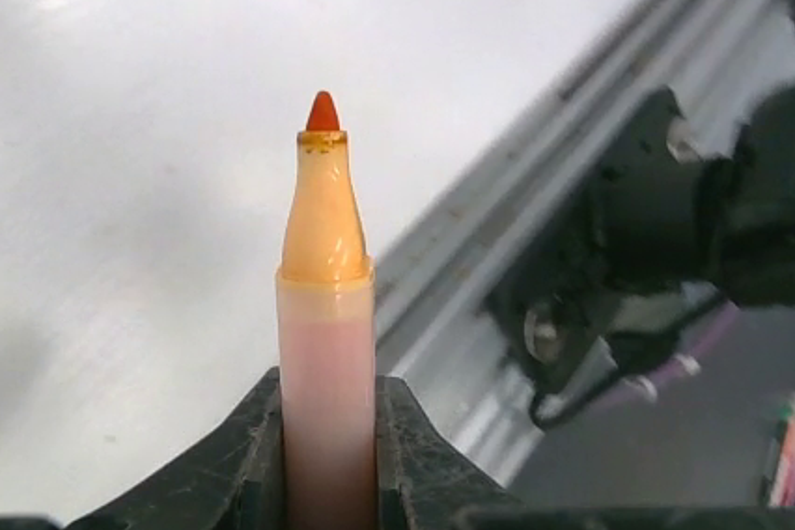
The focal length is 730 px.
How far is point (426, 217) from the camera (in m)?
0.317
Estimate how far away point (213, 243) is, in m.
0.252
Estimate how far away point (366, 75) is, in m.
0.295
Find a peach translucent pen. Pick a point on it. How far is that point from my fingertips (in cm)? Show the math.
Where the fingertips would meet: at (338, 387), depth ≈ 14.9 cm
Peach translucent pen: at (327, 269), depth ≈ 10.0 cm
Forward = object depth - fingertip depth = 10.0 - 14.9 = -4.9 cm
Right of the fingertips ≈ 0.0 cm
Down from the fingertips ≈ -2.1 cm
Total distance = √(forward² + right² + down²) = √((-4.9)² + 0.0² + (-2.1)²) = 5.3 cm
